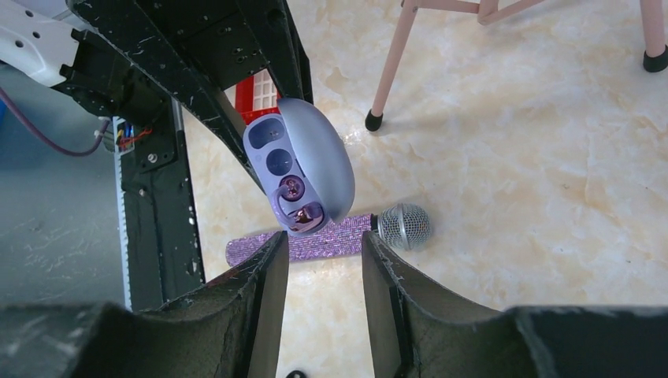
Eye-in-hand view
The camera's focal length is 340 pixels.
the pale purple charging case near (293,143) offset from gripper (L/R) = Left: 1.3 centimetres
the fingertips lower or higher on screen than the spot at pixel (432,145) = Lower
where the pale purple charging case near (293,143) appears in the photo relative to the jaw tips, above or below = Above
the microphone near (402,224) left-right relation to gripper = Right
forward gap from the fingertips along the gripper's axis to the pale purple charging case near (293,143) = 2.8 centimetres
